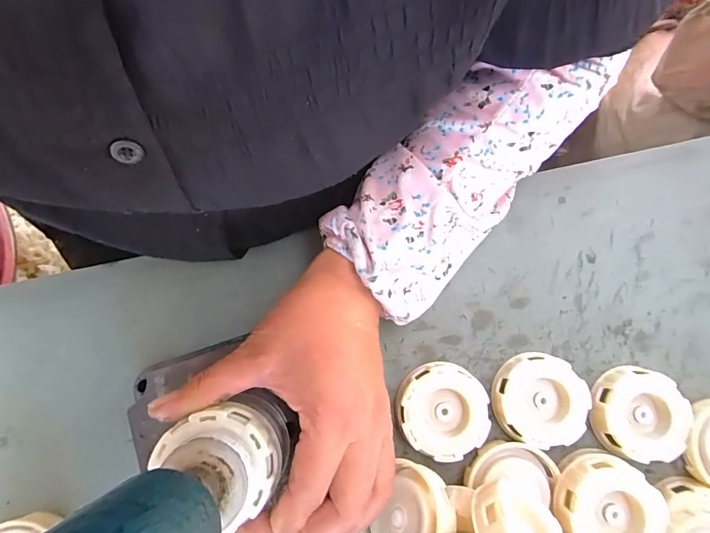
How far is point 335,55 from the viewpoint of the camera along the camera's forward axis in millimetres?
166

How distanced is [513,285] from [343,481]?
182 millimetres

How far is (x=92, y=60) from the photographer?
0.533ft

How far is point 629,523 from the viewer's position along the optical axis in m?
0.25

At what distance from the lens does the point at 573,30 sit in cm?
20.5

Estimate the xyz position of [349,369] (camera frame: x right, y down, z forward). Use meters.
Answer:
(-0.003, 0.054, 0.220)

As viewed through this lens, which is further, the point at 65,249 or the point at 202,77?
the point at 65,249

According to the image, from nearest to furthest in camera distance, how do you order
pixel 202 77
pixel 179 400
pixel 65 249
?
pixel 202 77, pixel 179 400, pixel 65 249

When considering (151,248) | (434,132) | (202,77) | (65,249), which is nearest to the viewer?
(202,77)

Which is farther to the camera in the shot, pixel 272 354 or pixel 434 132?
pixel 434 132

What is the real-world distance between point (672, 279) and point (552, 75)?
19.3 centimetres

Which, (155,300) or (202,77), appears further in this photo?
(155,300)

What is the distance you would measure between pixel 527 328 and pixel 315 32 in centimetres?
24.2

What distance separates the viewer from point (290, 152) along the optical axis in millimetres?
196

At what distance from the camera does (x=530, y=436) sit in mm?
272

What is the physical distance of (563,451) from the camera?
0.933 ft

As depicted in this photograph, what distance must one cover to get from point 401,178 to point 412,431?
16.4cm

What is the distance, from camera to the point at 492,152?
0.24m

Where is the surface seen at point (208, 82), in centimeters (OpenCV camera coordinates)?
(-5.8, -7.4, 17.0)

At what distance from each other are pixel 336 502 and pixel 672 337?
0.899 feet

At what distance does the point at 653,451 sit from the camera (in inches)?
10.71

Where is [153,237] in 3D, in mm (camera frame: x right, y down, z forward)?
(-130, -18, 276)

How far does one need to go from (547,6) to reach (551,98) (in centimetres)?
5.4
